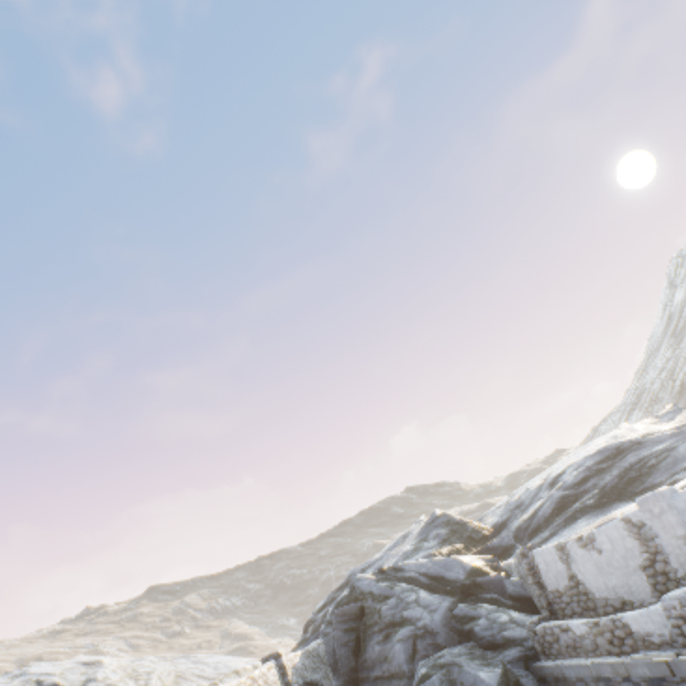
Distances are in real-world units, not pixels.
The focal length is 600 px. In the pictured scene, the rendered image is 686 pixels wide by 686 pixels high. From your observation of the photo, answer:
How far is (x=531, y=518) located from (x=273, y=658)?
15358 mm

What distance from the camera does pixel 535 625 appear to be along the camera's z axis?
16719 millimetres

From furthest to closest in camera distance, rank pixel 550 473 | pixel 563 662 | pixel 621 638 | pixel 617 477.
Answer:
1. pixel 550 473
2. pixel 617 477
3. pixel 563 662
4. pixel 621 638

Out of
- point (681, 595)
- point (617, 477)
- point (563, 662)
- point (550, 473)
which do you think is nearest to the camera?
point (681, 595)

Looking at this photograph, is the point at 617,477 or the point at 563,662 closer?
the point at 563,662

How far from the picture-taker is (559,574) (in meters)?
16.6

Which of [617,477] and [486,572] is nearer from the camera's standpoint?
[486,572]

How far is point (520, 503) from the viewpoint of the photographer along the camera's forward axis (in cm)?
3092

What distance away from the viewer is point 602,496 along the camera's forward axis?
2642cm

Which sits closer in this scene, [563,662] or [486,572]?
[563,662]

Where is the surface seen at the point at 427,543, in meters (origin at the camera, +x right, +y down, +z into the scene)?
(3.98, 9.75, 27.12)

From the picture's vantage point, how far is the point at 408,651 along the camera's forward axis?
18265 millimetres

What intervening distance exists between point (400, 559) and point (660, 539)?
1475 centimetres

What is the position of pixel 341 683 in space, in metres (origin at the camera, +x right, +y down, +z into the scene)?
(-0.07, 12.71, 20.22)

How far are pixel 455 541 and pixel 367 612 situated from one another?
27.8 feet

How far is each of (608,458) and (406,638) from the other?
604 inches

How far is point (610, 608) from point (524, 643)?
11.4ft

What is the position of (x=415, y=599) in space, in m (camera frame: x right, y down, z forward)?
(2.58, 9.26, 19.95)

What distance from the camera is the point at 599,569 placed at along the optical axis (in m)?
15.1

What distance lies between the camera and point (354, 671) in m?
20.2

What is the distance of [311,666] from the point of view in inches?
793

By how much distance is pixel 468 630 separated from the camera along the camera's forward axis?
18.2 metres

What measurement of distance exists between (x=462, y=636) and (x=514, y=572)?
361 cm
